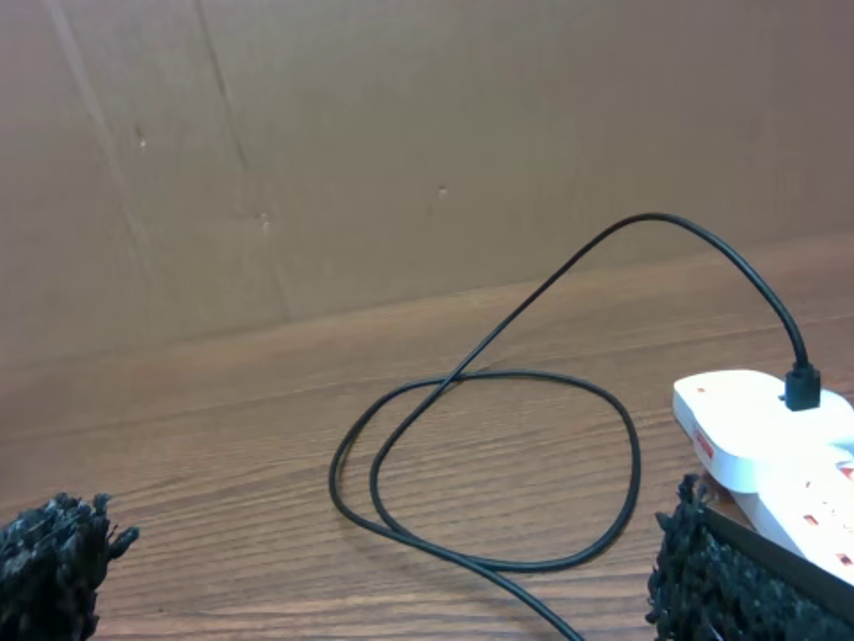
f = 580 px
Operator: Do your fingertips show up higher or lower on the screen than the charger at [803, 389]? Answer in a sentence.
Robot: The fingertips are lower in the shot.
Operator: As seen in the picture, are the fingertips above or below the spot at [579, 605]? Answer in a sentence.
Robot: In the picture, the fingertips are above the spot at [579, 605].
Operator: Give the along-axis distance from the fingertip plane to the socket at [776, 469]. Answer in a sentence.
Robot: The remaining forward travel before the fingers are even with the socket at [776, 469] is 15.2 cm.
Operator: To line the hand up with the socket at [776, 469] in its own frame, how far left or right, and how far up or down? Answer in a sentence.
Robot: The alignment correction needed for the socket at [776, 469] in the tool frame is 18.7 cm to the right and 11.1 cm down.
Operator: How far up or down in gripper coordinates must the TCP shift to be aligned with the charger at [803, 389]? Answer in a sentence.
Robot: The TCP, moving up or down in the gripper frame to center on the charger at [803, 389], needs to go 7.5 cm down.
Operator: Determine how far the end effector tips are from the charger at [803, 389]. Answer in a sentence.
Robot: The gap between the jaw tips and the charger at [803, 389] is about 27.2 cm.
